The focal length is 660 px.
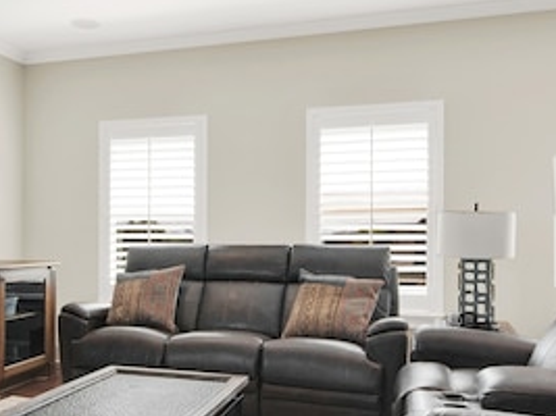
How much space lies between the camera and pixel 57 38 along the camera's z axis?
5320 millimetres

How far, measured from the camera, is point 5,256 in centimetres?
544

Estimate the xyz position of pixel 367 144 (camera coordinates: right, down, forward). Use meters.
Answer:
(0.64, -0.47, 5.13)

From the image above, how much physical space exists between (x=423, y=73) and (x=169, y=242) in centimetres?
235

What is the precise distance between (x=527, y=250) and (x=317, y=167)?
1562mm

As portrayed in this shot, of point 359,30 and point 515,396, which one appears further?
point 359,30

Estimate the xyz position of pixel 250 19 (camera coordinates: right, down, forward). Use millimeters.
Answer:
(-224, -1414, 5075)

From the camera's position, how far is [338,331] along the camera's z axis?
13.5 ft

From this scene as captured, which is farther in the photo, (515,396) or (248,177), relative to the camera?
(248,177)

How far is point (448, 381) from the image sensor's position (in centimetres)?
312

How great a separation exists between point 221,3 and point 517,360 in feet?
9.69

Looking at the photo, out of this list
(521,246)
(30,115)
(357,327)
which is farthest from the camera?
(30,115)

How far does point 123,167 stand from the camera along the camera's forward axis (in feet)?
18.3

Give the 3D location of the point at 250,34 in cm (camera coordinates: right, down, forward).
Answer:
(-23, -136, 529)

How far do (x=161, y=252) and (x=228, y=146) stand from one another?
1080 mm

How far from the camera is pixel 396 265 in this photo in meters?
5.02

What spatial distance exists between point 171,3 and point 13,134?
6.58ft

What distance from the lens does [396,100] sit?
5091 mm

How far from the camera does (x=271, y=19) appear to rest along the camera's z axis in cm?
510

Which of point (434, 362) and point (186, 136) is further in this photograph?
point (186, 136)

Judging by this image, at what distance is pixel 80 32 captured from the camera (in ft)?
17.0

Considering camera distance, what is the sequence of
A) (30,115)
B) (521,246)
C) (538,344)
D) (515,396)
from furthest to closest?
(30,115)
(521,246)
(538,344)
(515,396)

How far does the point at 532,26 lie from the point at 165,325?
324cm
